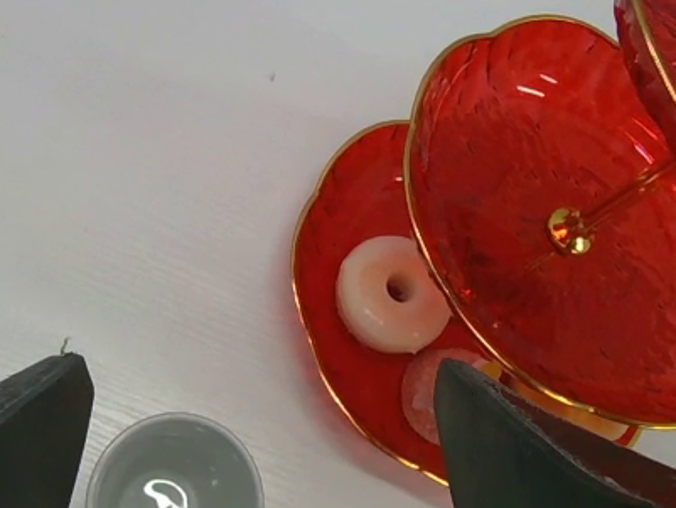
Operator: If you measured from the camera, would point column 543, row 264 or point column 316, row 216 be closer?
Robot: Point column 543, row 264.
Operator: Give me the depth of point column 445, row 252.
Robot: Roughly 27 cm.
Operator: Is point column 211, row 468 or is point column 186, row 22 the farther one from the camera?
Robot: Point column 186, row 22.
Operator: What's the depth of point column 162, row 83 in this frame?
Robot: Roughly 42 cm.
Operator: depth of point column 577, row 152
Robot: Roughly 33 cm.
